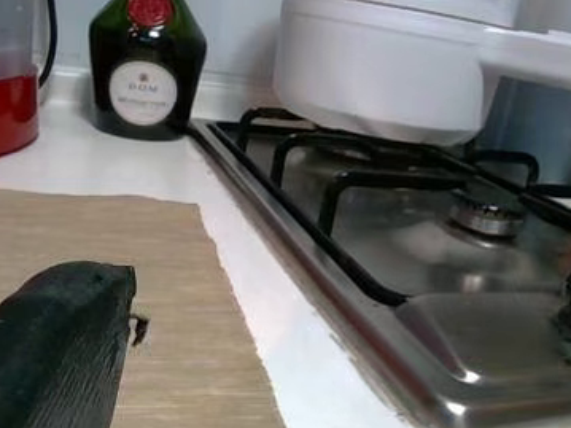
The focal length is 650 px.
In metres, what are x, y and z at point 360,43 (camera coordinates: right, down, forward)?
(0.055, -0.125, 0.469)

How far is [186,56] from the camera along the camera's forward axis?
1.835ft

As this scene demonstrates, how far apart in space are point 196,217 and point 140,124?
0.206 meters

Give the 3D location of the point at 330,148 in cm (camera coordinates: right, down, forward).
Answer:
(3.9, -5.7, 55.9)

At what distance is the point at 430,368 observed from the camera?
240 mm

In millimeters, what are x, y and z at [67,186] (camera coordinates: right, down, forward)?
(-143, -18, 423)

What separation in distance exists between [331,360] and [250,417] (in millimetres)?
59

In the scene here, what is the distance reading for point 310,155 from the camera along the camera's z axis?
54.6 cm

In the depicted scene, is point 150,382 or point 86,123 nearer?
point 150,382

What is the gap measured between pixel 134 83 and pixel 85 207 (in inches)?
7.94

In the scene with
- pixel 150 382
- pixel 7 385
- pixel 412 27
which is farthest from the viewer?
pixel 412 27

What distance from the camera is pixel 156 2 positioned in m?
0.541

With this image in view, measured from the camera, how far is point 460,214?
409mm

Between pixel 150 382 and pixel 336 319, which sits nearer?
pixel 150 382

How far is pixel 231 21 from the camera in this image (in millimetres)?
670

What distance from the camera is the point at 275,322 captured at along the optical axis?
282mm

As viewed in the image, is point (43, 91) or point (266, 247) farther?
point (43, 91)

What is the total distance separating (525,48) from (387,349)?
0.304 meters

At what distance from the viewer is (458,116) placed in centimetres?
49.3

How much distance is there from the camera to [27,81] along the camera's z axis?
47.9 cm

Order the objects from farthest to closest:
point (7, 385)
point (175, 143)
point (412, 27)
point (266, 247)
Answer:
point (175, 143) > point (412, 27) > point (266, 247) > point (7, 385)

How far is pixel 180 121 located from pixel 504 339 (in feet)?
1.309

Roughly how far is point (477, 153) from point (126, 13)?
12.54 inches
